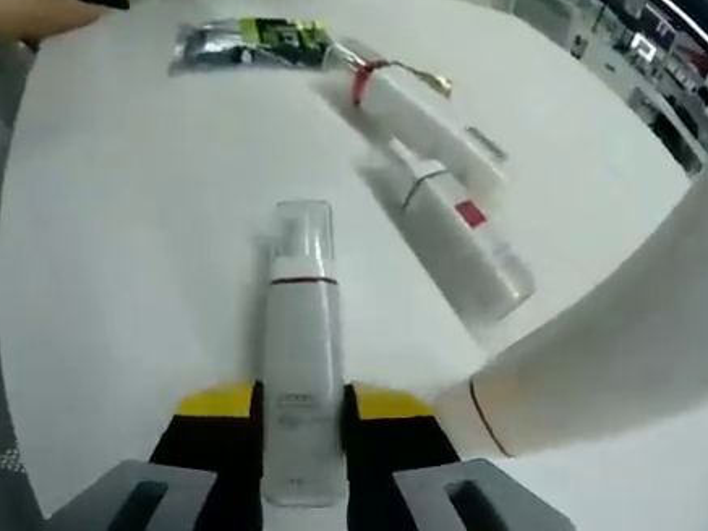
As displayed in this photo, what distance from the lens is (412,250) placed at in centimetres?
18.8

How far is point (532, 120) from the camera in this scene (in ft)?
1.079

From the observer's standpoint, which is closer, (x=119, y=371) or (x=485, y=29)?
(x=119, y=371)

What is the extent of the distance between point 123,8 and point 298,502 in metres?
0.270

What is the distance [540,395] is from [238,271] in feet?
0.443

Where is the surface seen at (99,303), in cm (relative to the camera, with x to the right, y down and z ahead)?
(-11.6, 2.1, 12.7)

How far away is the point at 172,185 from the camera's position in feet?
0.559

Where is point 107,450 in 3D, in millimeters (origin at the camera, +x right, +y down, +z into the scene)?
(-95, 79, 98)

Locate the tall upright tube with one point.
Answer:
(668,314)

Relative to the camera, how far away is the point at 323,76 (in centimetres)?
26.3

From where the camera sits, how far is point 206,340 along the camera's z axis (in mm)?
136

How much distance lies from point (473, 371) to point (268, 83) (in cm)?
24.9

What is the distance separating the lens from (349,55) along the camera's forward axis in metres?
0.227

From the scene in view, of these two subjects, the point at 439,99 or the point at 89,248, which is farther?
the point at 439,99

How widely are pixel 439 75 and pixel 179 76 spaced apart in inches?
10.34

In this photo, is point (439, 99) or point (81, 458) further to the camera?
point (439, 99)

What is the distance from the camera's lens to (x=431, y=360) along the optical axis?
15.8cm

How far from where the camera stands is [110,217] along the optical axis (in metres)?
0.150
